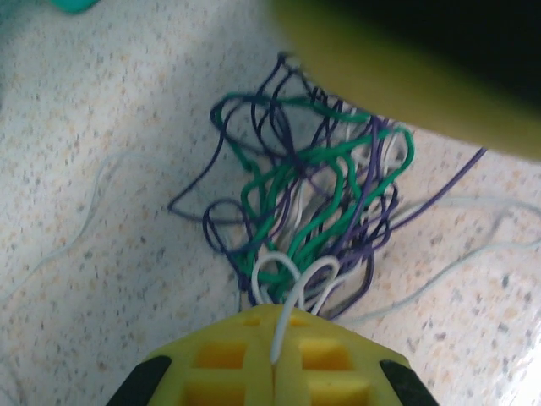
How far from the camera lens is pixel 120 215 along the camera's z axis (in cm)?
16.5

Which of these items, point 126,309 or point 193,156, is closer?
point 126,309

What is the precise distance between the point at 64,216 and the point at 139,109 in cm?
7.0

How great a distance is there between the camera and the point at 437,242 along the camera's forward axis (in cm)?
13.6

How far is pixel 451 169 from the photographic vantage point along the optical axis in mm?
145

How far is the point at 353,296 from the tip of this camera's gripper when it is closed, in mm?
53

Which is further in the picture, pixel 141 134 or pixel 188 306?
pixel 141 134

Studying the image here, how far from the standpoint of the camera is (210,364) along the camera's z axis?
7.2 centimetres

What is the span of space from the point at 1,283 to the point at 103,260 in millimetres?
56

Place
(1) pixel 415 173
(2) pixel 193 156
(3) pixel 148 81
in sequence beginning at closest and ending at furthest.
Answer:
(1) pixel 415 173 < (2) pixel 193 156 < (3) pixel 148 81

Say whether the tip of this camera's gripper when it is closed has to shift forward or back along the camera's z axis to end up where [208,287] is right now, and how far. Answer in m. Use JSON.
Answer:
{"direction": "forward", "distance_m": 0.053}

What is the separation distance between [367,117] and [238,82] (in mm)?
75

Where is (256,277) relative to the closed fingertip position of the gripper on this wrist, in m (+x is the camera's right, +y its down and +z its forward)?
(-0.007, -0.005, 0.035)

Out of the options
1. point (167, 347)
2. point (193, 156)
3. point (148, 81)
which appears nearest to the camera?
point (167, 347)

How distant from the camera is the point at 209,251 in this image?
0.151 m

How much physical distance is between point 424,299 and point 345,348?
0.077 metres

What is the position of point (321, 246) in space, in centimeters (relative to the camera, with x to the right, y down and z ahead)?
(2.0, 1.7, 12.7)

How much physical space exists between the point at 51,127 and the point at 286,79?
0.462 ft

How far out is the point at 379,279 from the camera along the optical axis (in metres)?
0.135

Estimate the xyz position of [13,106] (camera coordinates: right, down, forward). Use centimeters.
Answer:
(-16.1, -6.0, 20.3)

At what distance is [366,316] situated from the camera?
131mm

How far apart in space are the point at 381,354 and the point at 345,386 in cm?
1.1

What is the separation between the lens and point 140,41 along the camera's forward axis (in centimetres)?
20.4

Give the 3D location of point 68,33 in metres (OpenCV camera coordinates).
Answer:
(-0.135, -0.113, 0.218)

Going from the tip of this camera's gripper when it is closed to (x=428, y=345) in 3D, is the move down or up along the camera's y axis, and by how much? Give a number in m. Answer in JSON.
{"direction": "down", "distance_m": 0.020}

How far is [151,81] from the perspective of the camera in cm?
19.1
